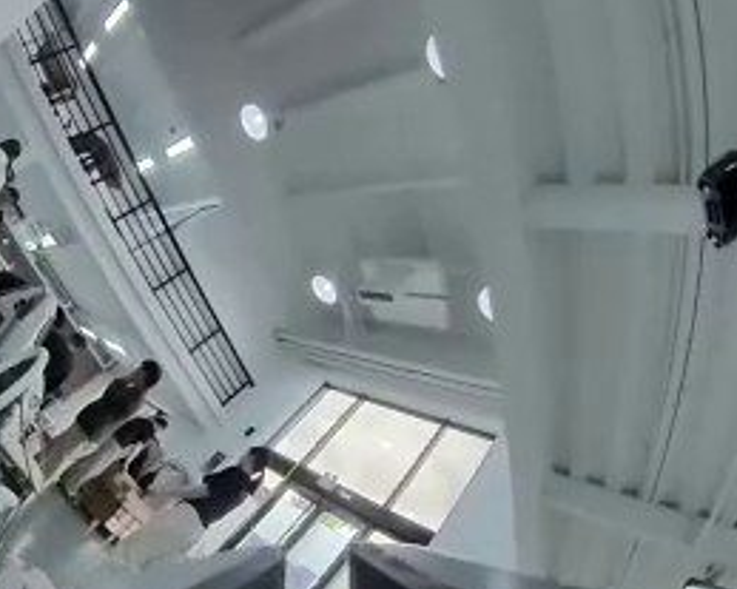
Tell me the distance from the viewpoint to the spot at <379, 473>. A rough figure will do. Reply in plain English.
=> About 569 centimeters from the camera.
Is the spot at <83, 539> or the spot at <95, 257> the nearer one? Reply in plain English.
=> Pretty sure it's the spot at <83, 539>.
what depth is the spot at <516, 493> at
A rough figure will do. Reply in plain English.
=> 267 centimeters, roughly.
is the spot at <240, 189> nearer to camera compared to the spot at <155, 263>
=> no
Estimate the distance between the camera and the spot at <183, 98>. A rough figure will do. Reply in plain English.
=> Around 648 centimeters.
